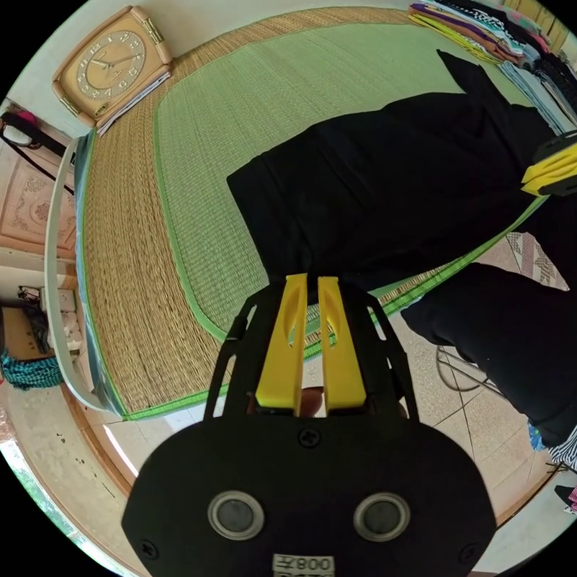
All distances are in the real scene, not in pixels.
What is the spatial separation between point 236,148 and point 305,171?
17.2cm

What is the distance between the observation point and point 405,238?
0.856 feet

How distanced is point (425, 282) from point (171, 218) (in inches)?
18.91

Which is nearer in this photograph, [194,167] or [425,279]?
[425,279]

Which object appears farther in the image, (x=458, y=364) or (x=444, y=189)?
(x=458, y=364)

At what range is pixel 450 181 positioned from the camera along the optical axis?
0.244 meters

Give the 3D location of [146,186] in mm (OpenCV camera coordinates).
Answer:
(-352, -242, 391)

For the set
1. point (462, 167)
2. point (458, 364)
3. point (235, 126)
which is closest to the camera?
point (462, 167)

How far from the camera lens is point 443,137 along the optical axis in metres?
0.245

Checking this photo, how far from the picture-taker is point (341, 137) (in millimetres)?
292

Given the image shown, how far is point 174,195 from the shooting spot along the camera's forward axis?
0.368 meters

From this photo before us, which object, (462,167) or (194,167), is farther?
(194,167)

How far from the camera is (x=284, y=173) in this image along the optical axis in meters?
0.308

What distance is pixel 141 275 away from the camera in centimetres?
37.3

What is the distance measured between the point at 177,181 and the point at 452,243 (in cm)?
54.1

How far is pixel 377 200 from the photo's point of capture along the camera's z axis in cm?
27.0

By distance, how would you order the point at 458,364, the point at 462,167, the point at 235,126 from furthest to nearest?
the point at 458,364 → the point at 235,126 → the point at 462,167

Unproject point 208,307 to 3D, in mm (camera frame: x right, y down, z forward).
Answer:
(-136, 32, 332)

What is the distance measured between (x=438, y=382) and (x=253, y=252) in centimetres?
115.6

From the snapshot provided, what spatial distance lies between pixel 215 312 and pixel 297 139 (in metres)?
0.340

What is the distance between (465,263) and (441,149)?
215 mm

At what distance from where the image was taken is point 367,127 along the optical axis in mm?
284

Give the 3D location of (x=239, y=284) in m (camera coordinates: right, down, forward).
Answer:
(-0.079, -0.007, 0.323)
